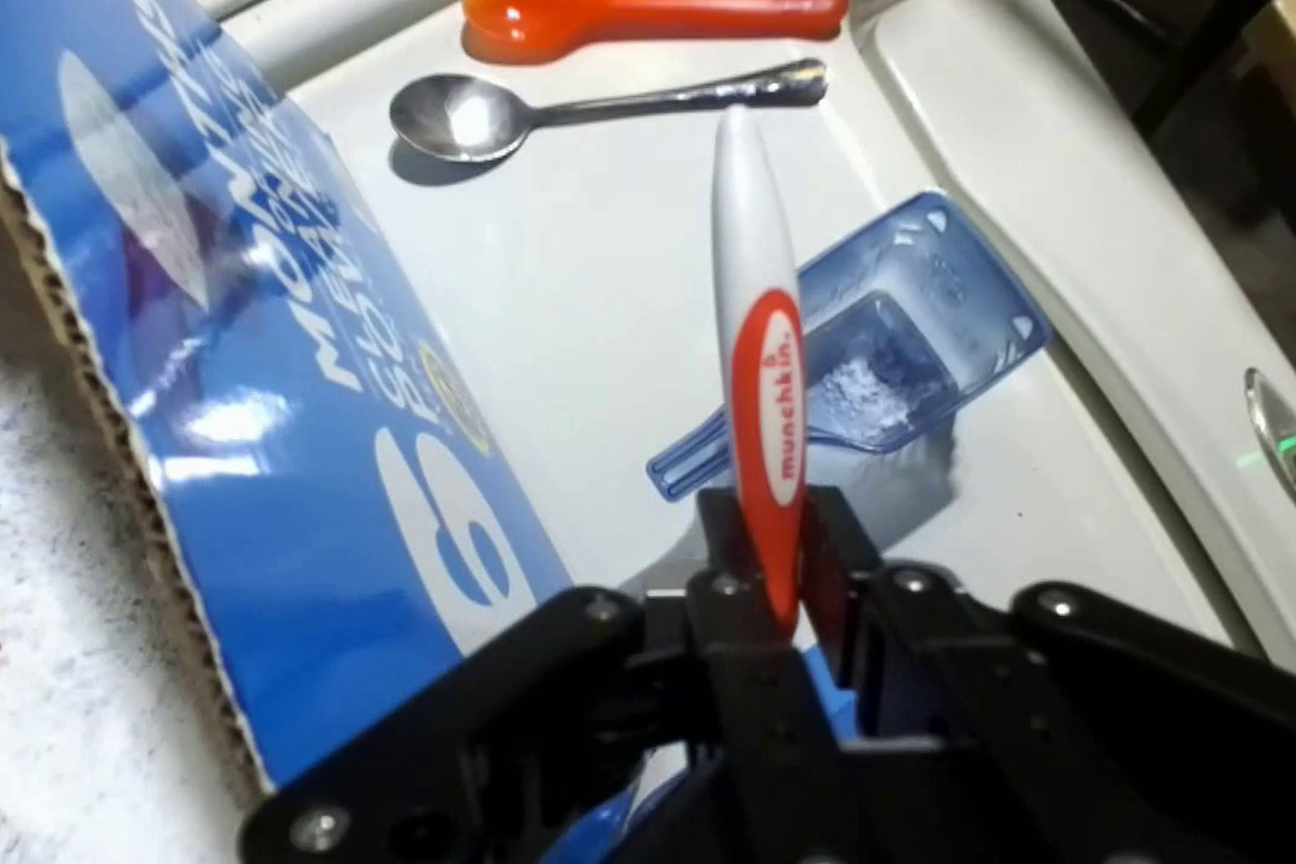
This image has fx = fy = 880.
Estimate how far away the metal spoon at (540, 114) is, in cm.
36.5
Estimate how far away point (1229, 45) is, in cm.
96.1
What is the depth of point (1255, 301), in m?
1.22
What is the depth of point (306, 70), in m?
0.40
